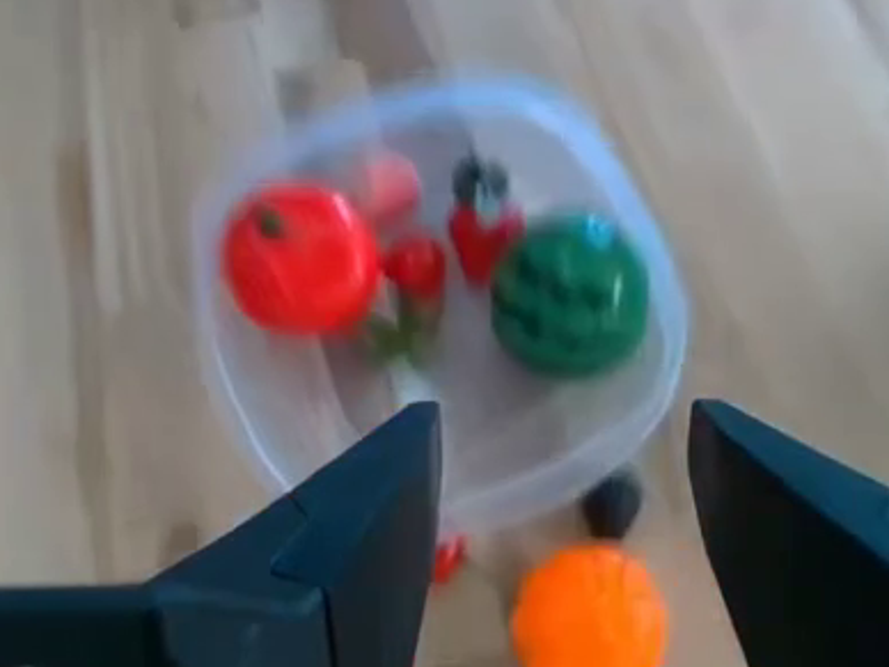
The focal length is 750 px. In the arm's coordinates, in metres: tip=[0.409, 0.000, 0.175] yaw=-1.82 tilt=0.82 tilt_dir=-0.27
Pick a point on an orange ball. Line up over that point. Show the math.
Orange ball: pixel (592, 622)
Spot straight below the gripper: (518, 578)
Offset right in the image ≈ 0.022 m
Offset up in the image ≈ -0.018 m
Image right, in the arm's axes = (cos(yaw), sin(yaw)) = (cos(-1.82), sin(-1.82)) = (-0.247, -0.969)
Image up, in the arm's axes = (-sin(yaw), cos(yaw)) = (0.969, -0.247)
Move = offset right × image right + offset up × image up = 0.022 × (-0.247, -0.969) + (-0.018) × (0.969, -0.247) = (-0.023, -0.017) m
Goal = tip + move = (0.409, 0.000) + (-0.023, -0.017) = (0.386, -0.017) m
Length of the move = √((-0.023)² + (-0.017)²) = 0.029 m
Lined up already (within 0.02 m)? 0.029 ≥ 0.02, so no
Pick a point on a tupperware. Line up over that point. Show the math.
Tupperware: pixel (640, 429)
Spot straight below the gripper: (518, 578)
Offset right in the image ≈ 0.050 m
Offset up in the image ≈ 0.056 m
Image right, in the arm's axes = (cos(yaw), sin(yaw)) = (cos(-1.82), sin(-1.82)) = (-0.247, -0.969)
Image up, in the arm's axes = (-sin(yaw), cos(yaw)) = (0.969, -0.247)
Move = offset right × image right + offset up × image up = 0.050 × (-0.247, -0.969) + 0.056 × (0.969, -0.247) = (0.042, -0.062) m
Goal = tip + move = (0.409, 0.000) + (0.042, -0.062) = (0.451, -0.062) m
Length of the move = √(0.042² + (-0.062)²) = 0.075 m
Lined up already (within 0.02 m)? 0.075 ≥ 0.02, so no
